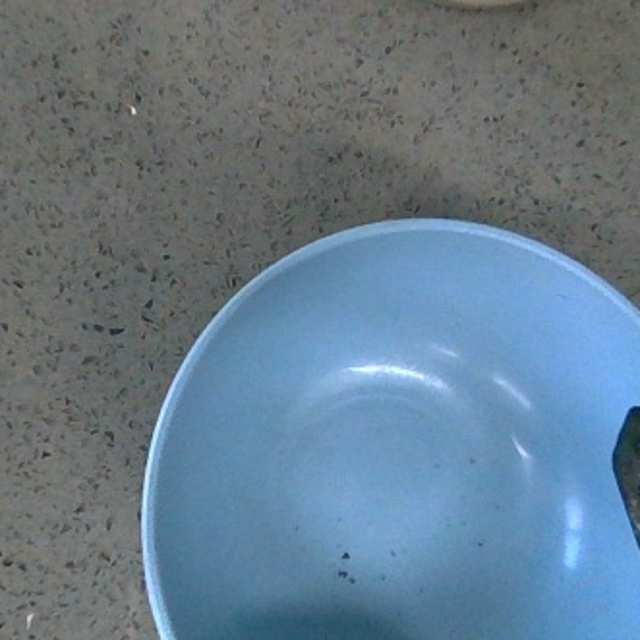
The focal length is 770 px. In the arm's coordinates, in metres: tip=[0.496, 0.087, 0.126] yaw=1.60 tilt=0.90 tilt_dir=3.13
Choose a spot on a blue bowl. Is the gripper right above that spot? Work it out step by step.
Blue bowl: at (389, 532)
Where the gripper would land: (216, 504)
Error right in the picture ≈ 0.051 m
Error up in the picture ≈ -0.005 m
Picture right, in the arm's axes = (cos(yaw), sin(yaw)) = (cos(1.60), sin(1.60)) = (-0.029, 1.000)
Picture up, in the arm's axes = (-sin(yaw), cos(yaw)) = (-1.000, -0.029)
Move = error right · picture right + error up · picture up = 0.051 · (-0.029, 1.000) + (-0.005) · (-1.000, -0.029) = (0.004, 0.051) m
Target = tip + move = (0.496, 0.087) + (0.004, 0.051) = (0.500, 0.138) m
Length of the move = √(0.004² + 0.051²) = 0.051 m
Lined up (within 0.02 m)? 0.051 ≥ 0.02, so no
